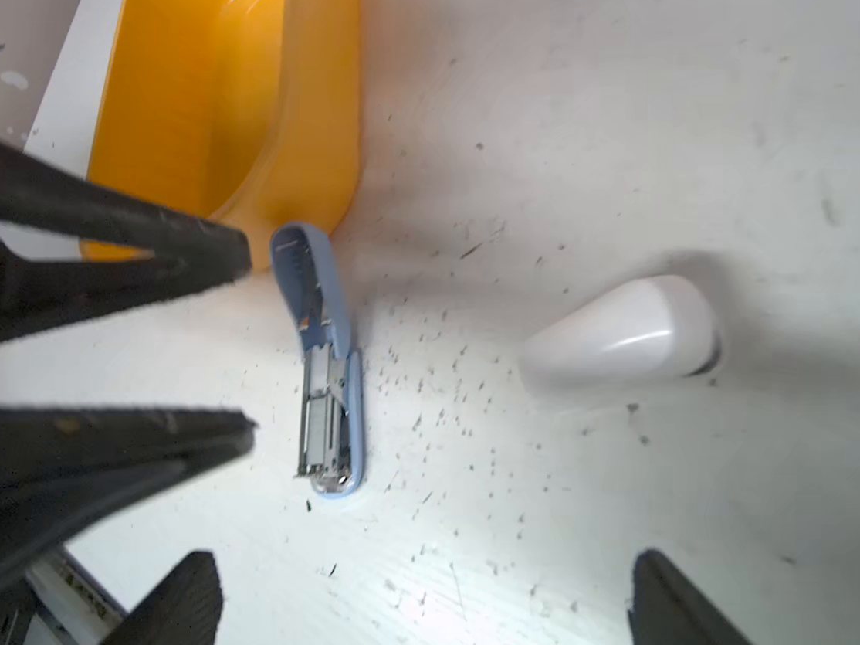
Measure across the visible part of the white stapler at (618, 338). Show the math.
Real span: about 2.6 cm
Edge pixels: (609, 291), (629, 388)
Apparent span = sqrt((629 - 609)^2 + (388 - 291)^2) = 99 px
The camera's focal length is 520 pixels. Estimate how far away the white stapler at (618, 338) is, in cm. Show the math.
Depth = focal length * real span / apparent span = 520 * 2.6 / 99 = 13.7 cm
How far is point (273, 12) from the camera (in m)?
0.360
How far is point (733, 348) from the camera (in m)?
0.161
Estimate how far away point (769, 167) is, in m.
0.168
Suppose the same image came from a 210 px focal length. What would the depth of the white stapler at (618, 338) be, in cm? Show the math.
Depth = focal length * real span / apparent span = 210 * 2.6 / 99 = 5.5 cm
